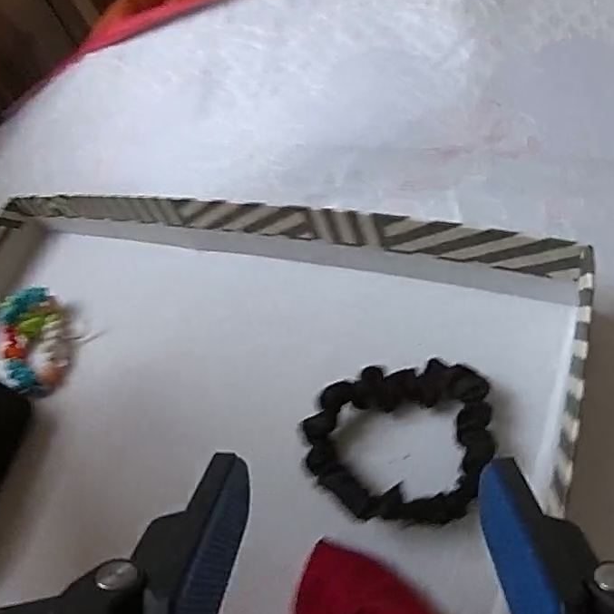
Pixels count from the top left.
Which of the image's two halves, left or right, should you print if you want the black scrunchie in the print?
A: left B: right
B
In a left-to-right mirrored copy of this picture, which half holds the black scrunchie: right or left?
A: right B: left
B
